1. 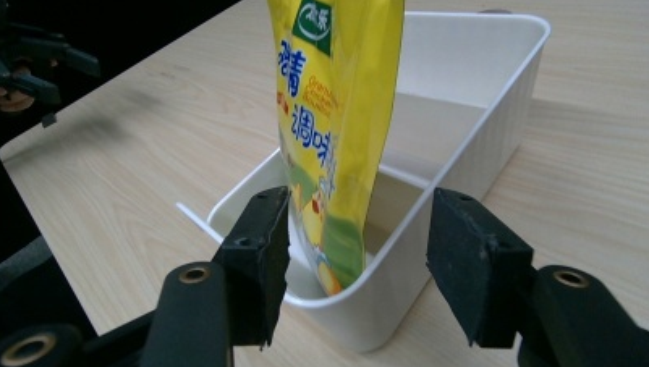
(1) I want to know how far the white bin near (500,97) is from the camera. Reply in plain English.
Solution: The white bin near (500,97) sits about 18.5 centimeters away.
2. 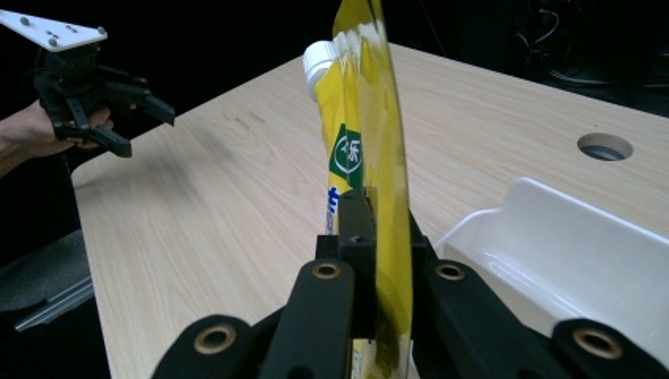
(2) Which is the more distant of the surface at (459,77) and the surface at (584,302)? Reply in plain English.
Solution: The surface at (459,77), it's more distant.
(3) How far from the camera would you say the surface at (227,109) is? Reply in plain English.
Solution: 60.8 centimeters.
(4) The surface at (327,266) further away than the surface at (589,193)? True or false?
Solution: false
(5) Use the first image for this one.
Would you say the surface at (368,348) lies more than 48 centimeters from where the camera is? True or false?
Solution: false
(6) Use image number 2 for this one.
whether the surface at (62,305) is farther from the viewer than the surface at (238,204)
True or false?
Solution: true
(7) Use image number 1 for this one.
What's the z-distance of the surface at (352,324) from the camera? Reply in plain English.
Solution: 16.5 centimeters.
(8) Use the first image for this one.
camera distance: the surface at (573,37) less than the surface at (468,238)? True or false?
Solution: false
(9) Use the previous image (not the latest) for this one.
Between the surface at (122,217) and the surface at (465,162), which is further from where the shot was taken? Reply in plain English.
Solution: The surface at (122,217) lies farther out.
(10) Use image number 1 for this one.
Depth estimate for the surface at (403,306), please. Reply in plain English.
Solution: Its depth is about 19.4 centimeters.
